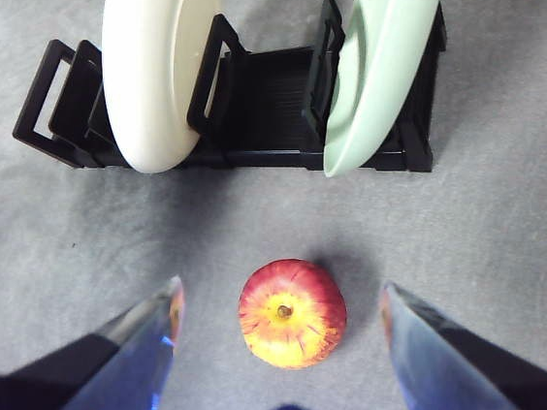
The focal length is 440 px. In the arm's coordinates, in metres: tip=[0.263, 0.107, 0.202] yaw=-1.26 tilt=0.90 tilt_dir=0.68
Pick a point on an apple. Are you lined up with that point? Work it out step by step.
Apple: pixel (291, 313)
Where the gripper would land if lowered straight down: (397, 364)
Gap right in the picture ~ -0.053 m
Gap up in the picture ~ 0.025 m
Picture right, in the arm's axes = (cos(yaw), sin(yaw)) = (cos(-1.26), sin(-1.26)) = (0.306, -0.952)
Picture up, in the arm's axes = (-sin(yaw), cos(yaw)) = (0.952, 0.306)
Move = gap right * picture right + gap up * picture up = -0.053 * (0.306, -0.952) + 0.025 * (0.952, 0.306) = (0.008, 0.058) m
New position = tip + move = (0.263, 0.107) + (0.008, 0.058) = (0.271, 0.165) m
Length of the move = sqrt(0.008**2 + 0.058**2) = 0.059 m
Lined up (within 0.02 m)? 0.059 >= 0.02, so no
